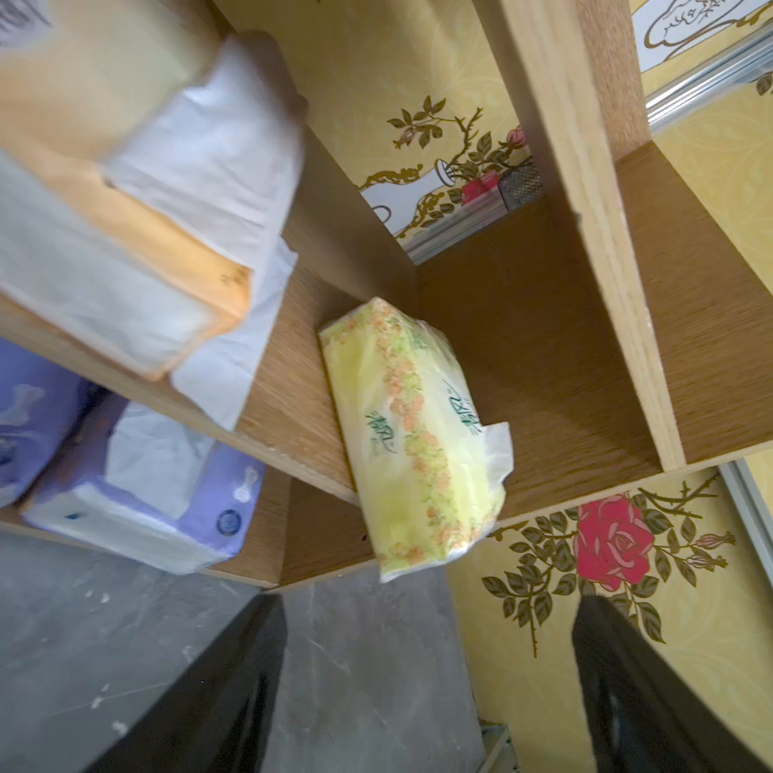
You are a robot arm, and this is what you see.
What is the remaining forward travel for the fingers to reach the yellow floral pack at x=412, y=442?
4.2 inches
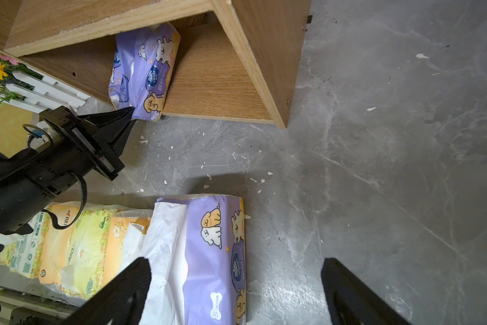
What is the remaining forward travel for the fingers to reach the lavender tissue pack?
9.4 inches
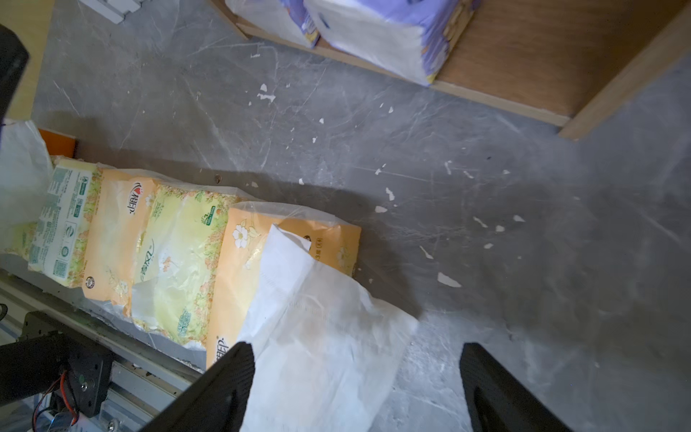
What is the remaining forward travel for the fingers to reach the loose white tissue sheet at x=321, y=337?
1.5 inches
